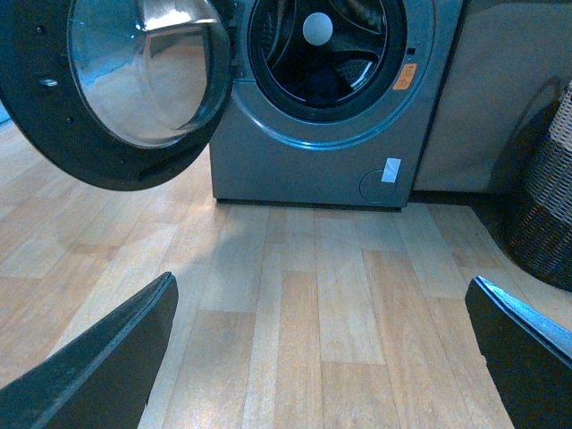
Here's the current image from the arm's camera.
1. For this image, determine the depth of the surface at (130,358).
~77 millimeters
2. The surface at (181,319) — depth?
~766 millimeters
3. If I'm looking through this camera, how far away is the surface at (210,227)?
~1045 millimeters
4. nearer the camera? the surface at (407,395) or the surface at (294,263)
the surface at (407,395)
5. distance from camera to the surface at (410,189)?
~1104 millimeters
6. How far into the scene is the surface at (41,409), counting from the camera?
~57 millimeters
